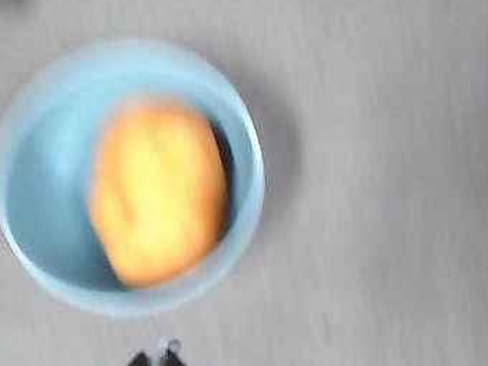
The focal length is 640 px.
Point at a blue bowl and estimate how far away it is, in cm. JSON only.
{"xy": [49, 132], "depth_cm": 31.8}
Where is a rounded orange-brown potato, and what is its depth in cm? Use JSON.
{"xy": [157, 200], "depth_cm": 27.9}
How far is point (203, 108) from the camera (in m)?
0.31
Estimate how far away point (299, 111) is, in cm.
33.7
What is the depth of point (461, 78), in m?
0.33
